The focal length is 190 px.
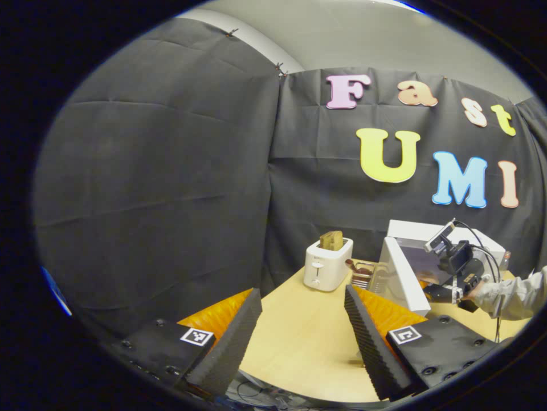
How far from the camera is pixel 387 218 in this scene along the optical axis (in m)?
0.803

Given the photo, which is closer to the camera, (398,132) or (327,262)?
(327,262)

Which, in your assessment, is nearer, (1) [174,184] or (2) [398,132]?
(1) [174,184]

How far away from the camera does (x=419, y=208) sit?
2.342 ft

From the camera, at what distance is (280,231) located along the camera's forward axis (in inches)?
43.00

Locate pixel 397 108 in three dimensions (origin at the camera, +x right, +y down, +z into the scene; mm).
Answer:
(699, -668, 739)

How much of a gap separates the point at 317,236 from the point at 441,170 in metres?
0.829

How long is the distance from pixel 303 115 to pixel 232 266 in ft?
3.585

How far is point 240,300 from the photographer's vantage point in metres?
0.122

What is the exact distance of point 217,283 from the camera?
0.785 meters

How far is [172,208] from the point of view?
0.639m

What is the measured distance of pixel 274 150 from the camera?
1091 mm

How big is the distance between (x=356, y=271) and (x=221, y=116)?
960 millimetres

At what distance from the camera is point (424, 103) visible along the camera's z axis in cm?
63.2

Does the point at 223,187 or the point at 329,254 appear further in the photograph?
the point at 223,187

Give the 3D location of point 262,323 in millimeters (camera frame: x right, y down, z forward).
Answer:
(-47, 380, 419)

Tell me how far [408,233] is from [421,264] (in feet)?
0.458

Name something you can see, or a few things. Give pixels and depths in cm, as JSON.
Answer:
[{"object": "table", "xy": [302, 342], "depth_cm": 33.5}]
